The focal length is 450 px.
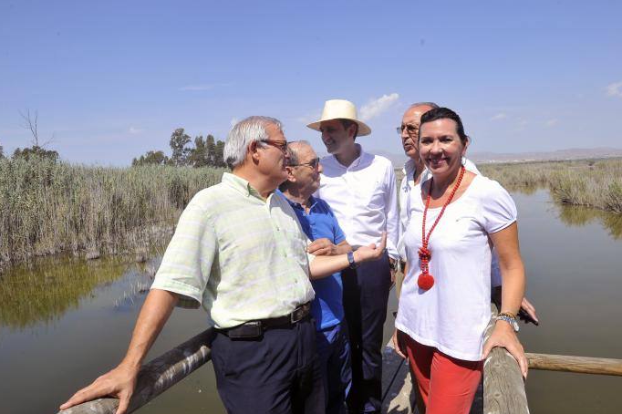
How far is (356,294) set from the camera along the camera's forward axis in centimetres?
287

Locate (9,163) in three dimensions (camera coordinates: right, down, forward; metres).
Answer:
(-7.01, -1.02, 10.76)

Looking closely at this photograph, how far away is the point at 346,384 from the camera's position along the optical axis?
2.62 meters

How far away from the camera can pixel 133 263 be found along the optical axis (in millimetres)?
10457

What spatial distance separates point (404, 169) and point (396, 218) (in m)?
0.41

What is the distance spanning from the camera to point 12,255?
10.0 m

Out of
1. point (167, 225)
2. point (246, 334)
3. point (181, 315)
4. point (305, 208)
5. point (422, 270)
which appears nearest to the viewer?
point (246, 334)

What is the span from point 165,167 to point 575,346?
18.1 metres

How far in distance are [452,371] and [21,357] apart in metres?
6.02

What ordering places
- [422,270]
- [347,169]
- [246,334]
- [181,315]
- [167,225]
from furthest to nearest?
[167,225], [181,315], [347,169], [422,270], [246,334]

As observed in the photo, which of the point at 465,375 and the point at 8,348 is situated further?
the point at 8,348

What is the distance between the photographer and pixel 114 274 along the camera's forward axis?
9.65 metres

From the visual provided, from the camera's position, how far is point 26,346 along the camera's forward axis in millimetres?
6287

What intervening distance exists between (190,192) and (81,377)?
597 inches

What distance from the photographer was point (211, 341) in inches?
75.7

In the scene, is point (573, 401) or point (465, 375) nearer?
point (465, 375)

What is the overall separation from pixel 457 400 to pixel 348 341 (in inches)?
35.8

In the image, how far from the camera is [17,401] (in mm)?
4870

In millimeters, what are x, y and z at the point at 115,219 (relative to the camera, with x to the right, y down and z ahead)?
(-5543, 344, 13002)

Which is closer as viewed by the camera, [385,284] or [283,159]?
[283,159]

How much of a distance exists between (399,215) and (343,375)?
1.21 m

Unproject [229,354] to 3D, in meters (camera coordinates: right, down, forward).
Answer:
(-0.31, 0.56, 1.72)

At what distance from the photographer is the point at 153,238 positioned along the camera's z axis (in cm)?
1284
